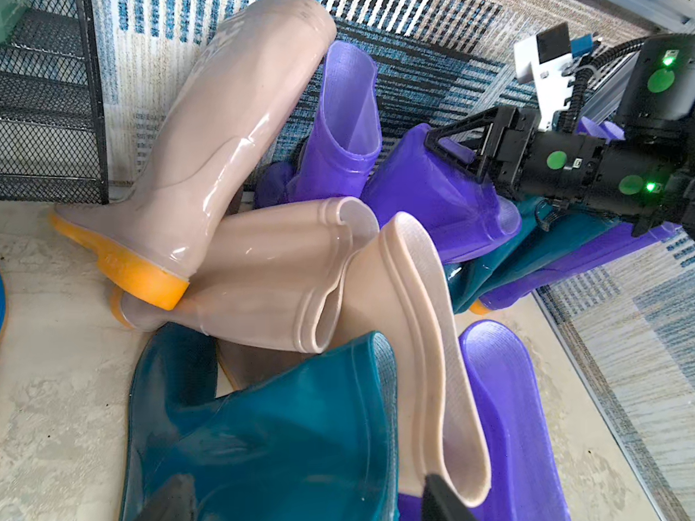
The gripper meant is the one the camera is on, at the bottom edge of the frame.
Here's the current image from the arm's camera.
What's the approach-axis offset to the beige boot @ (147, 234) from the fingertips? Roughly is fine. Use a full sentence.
Only counting the approach direction, the beige boot @ (147, 234) is forward of the fingertip plane by 22 cm.
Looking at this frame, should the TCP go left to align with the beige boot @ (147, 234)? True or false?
true
